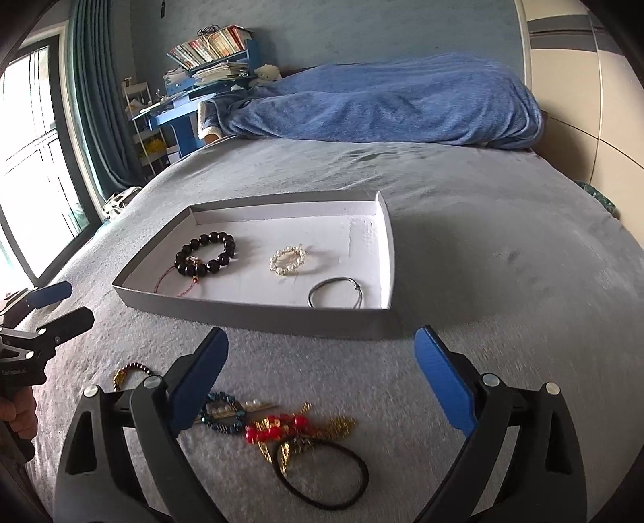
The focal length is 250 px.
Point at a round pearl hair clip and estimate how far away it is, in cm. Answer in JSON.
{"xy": [287, 269], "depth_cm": 24.6}
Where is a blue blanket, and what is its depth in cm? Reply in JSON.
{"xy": [453, 99], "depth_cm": 62.0}
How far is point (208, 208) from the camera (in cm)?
34.8
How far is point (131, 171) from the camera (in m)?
1.50
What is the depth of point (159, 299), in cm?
19.3
